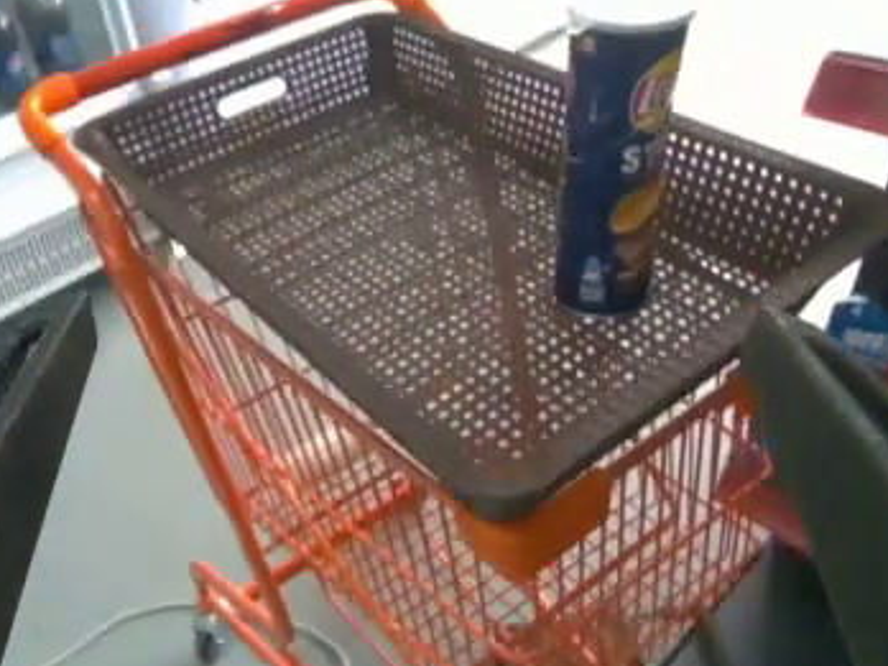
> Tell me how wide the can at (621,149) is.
5.5cm
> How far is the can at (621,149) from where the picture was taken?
47.8cm
